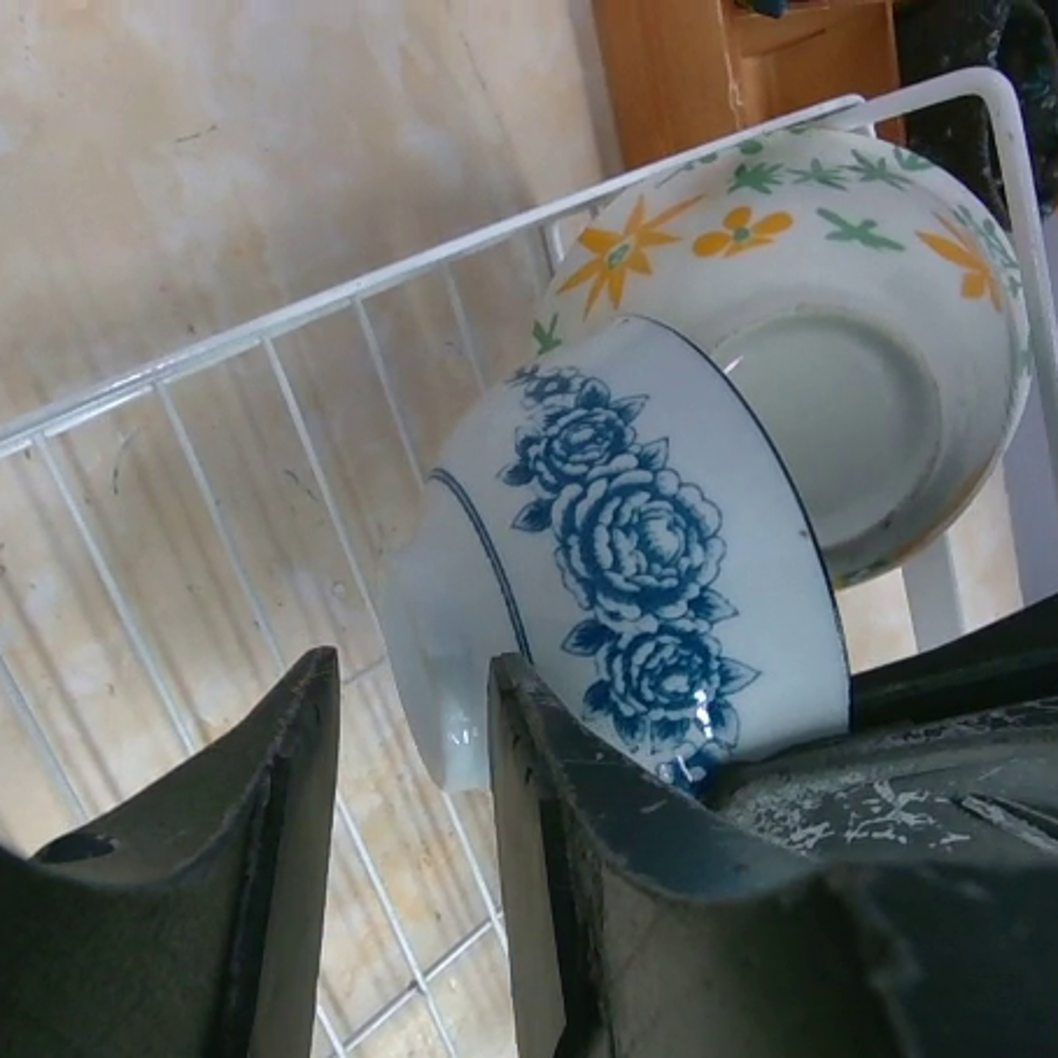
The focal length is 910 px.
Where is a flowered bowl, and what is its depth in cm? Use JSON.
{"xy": [618, 537], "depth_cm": 14.1}
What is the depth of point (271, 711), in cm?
11.5
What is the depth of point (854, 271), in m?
0.169
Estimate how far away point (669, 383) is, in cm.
14.9
